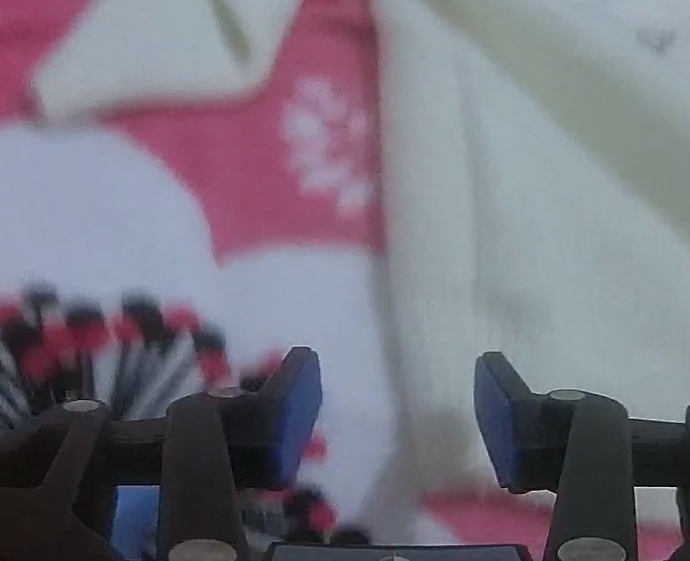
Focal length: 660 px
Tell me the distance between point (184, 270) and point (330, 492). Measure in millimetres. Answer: 80 mm
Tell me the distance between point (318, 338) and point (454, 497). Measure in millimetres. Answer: 62 mm
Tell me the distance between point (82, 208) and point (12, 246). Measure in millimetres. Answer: 27 mm
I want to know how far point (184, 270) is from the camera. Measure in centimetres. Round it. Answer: 20 cm
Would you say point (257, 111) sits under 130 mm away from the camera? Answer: no
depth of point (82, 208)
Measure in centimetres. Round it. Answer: 20 cm
